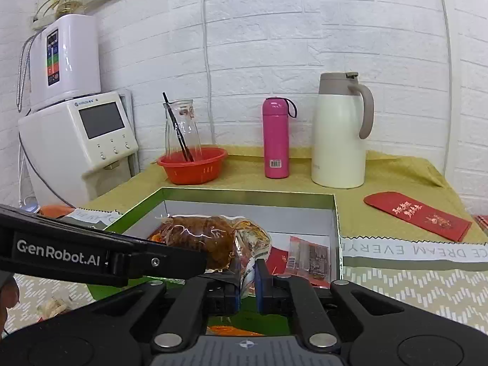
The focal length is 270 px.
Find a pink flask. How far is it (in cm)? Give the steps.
Pixel: (277, 139)
Edges: (279, 97), (279, 178)
Size in the image = 178 - 97 = 81 px
Physical size ~ 19.9 cm
Distance from the camera = focal length * physical size / size in the image = 270 * 19.9 / 81 = 66.3 cm
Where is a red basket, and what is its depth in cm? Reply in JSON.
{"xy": [193, 165], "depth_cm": 59.9}
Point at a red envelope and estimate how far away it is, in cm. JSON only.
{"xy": [418, 217], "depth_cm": 40.7}
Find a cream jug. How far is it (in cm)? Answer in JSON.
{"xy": [340, 135], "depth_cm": 52.9}
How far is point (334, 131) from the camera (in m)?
0.534
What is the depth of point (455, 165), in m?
0.549
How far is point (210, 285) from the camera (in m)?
0.093
